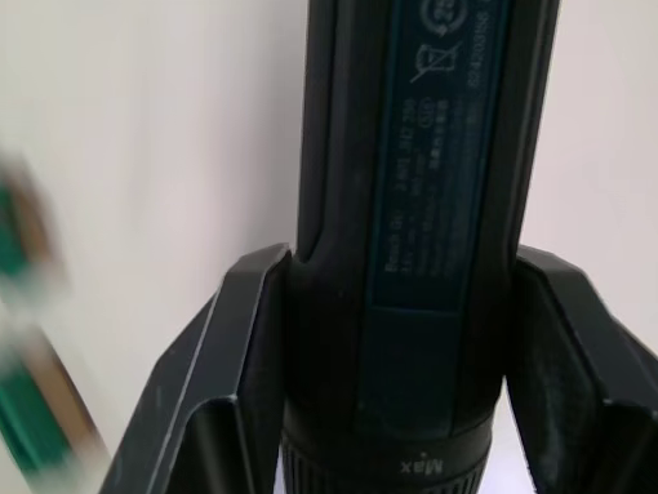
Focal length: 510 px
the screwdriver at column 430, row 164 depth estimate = 7 centimeters
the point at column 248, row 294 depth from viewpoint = 7 centimeters
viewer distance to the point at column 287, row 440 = 9 centimeters
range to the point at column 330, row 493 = 8 centimeters
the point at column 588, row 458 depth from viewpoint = 6 centimeters
